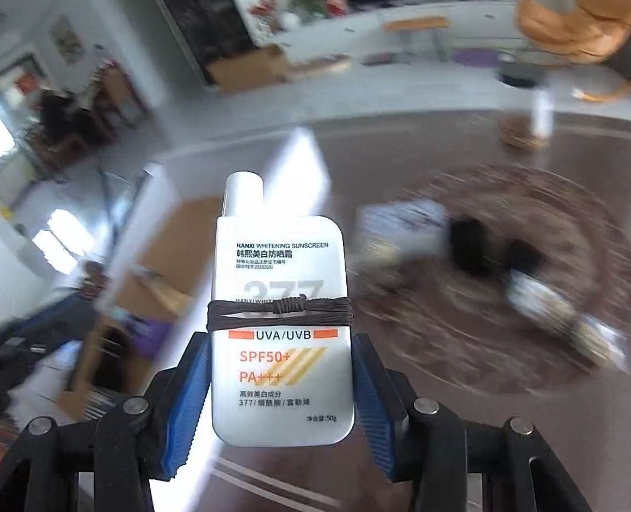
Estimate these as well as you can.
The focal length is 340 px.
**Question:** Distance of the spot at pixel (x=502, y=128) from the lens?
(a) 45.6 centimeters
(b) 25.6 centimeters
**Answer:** (a)

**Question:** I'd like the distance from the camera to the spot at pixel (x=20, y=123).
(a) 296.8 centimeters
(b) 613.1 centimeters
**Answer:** (a)

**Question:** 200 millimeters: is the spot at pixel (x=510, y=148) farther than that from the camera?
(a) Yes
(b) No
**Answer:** (a)

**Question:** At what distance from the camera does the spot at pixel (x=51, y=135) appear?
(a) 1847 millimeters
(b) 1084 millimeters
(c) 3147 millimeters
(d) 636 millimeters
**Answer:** (c)

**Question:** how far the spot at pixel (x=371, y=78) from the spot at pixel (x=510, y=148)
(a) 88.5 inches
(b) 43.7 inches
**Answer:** (a)

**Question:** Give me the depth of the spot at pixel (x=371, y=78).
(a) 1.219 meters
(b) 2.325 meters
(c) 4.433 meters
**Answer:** (b)

